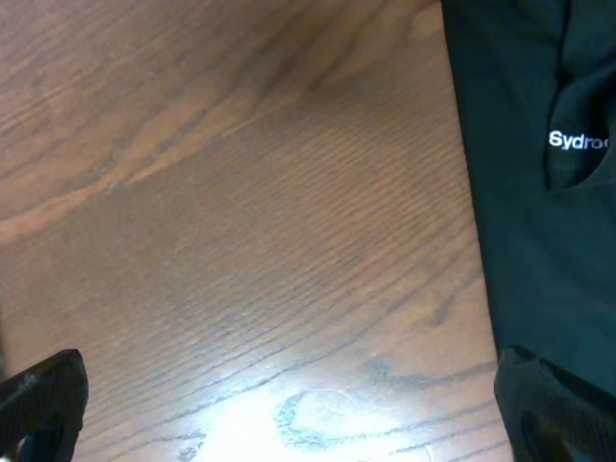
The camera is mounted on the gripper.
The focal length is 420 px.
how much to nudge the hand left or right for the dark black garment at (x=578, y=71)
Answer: 18.1cm right
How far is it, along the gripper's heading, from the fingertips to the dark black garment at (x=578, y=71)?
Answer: 20.6cm
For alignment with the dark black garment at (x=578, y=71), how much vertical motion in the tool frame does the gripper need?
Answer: 5.4cm up
